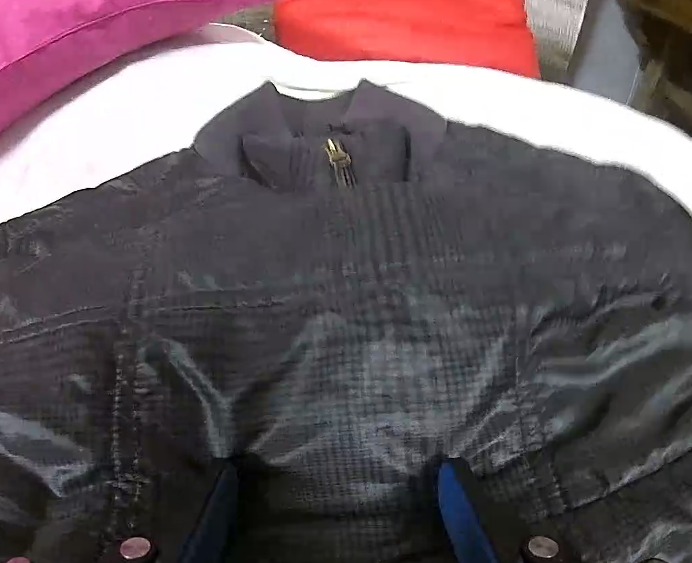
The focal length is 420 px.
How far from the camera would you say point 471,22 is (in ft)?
1.648

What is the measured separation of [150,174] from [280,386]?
15.1cm

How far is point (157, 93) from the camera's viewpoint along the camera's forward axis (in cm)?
29.1

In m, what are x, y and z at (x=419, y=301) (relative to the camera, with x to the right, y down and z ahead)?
(0.025, 0.006, 0.139)

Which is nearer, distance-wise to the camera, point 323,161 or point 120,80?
point 323,161

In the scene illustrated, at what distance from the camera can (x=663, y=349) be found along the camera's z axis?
139 mm

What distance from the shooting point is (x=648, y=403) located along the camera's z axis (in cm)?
12.4

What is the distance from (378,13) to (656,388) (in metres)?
0.541

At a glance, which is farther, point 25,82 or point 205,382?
point 25,82

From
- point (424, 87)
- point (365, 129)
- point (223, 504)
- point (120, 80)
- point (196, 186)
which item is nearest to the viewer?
point (223, 504)

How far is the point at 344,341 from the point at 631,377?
11.2 centimetres

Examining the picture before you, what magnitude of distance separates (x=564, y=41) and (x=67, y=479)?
3.227ft

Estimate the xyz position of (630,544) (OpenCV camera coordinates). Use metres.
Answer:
(0.091, 0.076, 0.088)

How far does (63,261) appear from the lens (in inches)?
6.09

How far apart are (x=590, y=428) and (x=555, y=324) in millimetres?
40

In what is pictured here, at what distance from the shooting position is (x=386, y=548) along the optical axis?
9.7 centimetres

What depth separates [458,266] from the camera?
0.149 meters

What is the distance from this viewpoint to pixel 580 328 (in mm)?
141

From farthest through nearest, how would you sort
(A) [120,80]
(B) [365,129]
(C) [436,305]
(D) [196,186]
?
1. (A) [120,80]
2. (B) [365,129]
3. (D) [196,186]
4. (C) [436,305]

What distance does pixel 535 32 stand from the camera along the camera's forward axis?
0.677 meters

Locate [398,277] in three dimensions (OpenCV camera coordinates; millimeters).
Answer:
(18, -2, 144)

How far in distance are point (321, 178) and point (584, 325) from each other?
0.136 m
